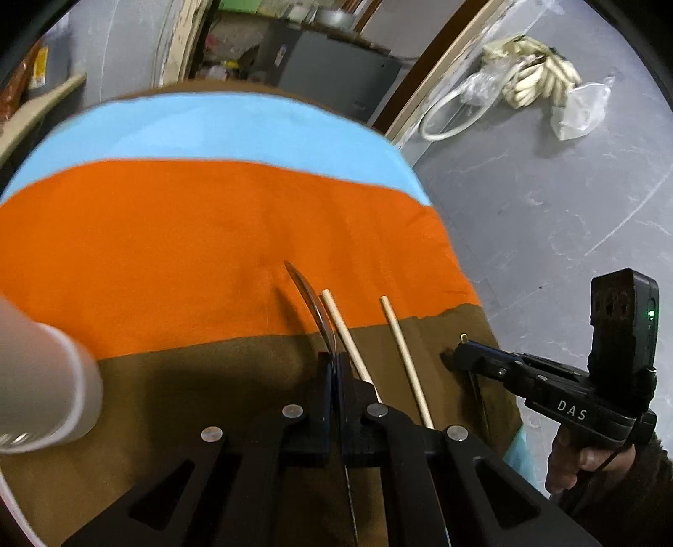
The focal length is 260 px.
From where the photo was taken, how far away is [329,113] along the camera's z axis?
0.308 metres

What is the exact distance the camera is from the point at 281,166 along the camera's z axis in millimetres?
207

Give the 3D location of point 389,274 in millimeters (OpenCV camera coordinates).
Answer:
(45, -14, 202)

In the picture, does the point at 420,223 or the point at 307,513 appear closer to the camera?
the point at 307,513

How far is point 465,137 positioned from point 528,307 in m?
0.554

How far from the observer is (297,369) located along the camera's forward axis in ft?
0.437

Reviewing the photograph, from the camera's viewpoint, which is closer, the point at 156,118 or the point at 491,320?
the point at 156,118

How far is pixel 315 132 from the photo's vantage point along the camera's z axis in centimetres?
26.3

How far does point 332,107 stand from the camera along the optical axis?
90.7 cm

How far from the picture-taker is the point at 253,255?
15.4 centimetres

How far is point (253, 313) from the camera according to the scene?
0.137m

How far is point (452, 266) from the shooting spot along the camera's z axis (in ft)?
0.878

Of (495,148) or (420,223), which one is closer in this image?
(420,223)

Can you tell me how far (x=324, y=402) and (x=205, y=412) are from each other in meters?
0.062

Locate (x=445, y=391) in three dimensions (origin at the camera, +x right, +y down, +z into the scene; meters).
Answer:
(0.083, 0.072, 0.167)

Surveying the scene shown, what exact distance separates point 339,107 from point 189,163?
104.5cm

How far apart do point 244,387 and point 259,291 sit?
0.056 m

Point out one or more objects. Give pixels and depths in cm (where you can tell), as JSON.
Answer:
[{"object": "white cylindrical holder", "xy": [38, 379]}, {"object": "metal spoon", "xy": [309, 299], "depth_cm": 14.5}]
